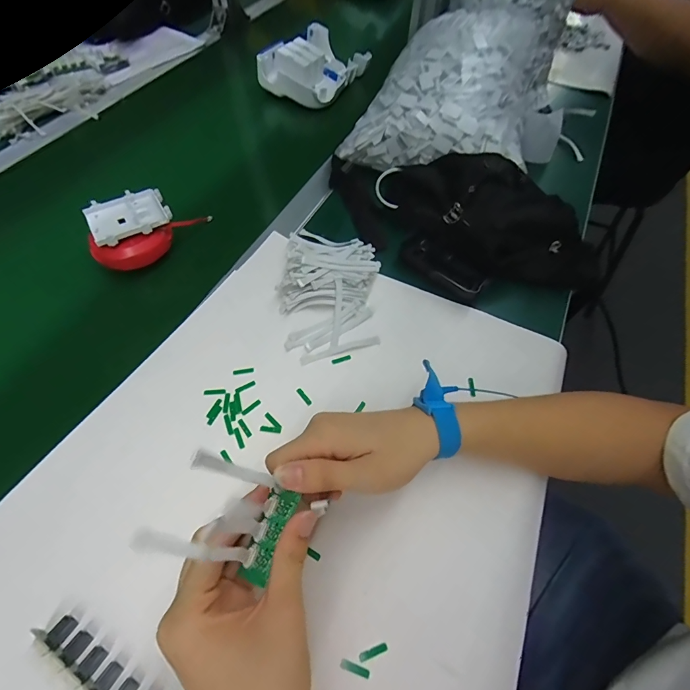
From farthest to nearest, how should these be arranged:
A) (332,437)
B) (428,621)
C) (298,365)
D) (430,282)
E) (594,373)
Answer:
(594,373)
(430,282)
(298,365)
(428,621)
(332,437)

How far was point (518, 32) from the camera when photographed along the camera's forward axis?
0.55m

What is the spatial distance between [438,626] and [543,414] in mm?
196

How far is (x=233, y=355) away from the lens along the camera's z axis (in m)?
0.40

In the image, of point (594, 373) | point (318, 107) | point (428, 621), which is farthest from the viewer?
point (318, 107)

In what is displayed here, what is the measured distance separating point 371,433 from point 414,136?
16.44 inches

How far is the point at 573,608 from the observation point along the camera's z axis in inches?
17.09

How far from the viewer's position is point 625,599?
429 millimetres

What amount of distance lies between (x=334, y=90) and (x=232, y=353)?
55.1 cm

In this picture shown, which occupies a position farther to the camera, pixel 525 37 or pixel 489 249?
pixel 525 37

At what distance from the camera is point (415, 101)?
0.50m

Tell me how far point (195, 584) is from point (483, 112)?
22.46 inches

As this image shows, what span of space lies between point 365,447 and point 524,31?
65.9 cm

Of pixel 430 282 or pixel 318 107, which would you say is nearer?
pixel 430 282

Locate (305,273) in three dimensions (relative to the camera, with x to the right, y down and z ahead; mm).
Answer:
(-46, -82, 433)

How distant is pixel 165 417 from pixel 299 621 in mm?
219

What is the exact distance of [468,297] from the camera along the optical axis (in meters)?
0.44

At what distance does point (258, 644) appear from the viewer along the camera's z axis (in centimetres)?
20.7

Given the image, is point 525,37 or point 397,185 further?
point 525,37

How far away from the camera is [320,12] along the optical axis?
3.749 feet

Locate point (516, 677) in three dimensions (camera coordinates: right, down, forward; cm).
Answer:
(13.2, 25.8, 29.3)

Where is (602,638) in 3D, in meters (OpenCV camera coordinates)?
(0.281, 0.320, 0.413)

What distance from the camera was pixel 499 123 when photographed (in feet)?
1.63
